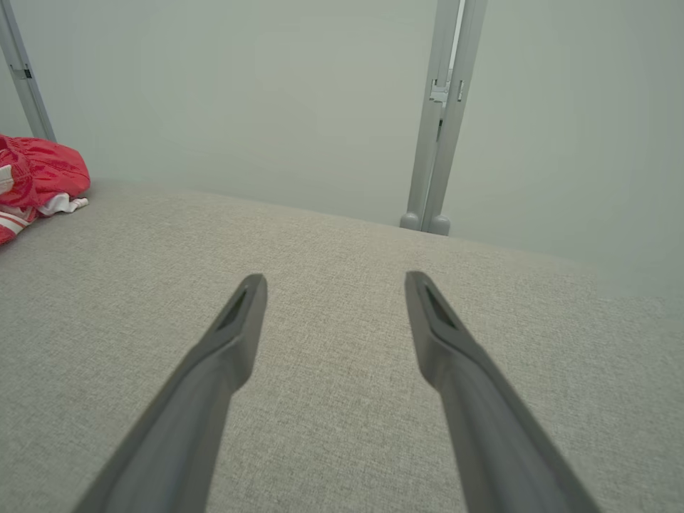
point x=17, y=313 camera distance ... 252 millimetres
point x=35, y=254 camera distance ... 319 millimetres
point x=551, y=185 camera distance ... 634 millimetres
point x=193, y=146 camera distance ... 771 millimetres
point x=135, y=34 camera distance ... 676 millimetres
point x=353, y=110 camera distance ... 657 millimetres
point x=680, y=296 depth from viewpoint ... 329 millimetres
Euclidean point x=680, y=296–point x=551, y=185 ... 350 millimetres
